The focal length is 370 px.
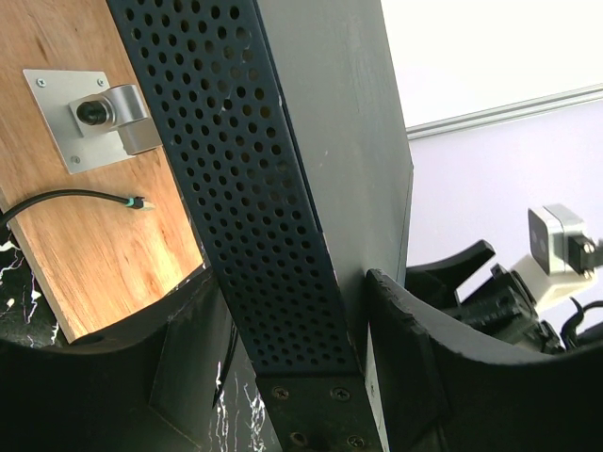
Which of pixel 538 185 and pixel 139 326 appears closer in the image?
pixel 139 326

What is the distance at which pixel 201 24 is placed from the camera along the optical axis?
0.093m

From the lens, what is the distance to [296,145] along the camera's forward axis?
0.100 meters

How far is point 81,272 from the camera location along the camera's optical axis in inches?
14.13

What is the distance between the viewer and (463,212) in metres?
0.918

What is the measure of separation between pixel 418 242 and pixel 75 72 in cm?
79.5

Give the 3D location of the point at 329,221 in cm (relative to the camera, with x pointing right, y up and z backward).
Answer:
(0.8, 0.2, -11.4)

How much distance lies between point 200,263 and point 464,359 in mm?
515

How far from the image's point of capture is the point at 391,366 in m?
0.104

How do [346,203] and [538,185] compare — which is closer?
[346,203]

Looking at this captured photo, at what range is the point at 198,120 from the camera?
0.338 feet

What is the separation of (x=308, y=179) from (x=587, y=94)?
1042 mm

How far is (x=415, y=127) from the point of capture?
3.199 ft

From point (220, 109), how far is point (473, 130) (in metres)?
0.980

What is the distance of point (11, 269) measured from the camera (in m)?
0.311

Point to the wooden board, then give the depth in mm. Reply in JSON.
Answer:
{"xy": [85, 245], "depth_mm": 367}

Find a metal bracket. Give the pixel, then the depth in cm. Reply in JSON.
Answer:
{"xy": [104, 119], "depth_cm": 35.6}

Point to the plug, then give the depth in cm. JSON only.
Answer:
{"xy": [138, 201], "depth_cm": 42.9}

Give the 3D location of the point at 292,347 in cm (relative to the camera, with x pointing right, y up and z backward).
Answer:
(-0.4, -4.1, -12.8)

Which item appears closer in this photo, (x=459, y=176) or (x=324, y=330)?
(x=324, y=330)
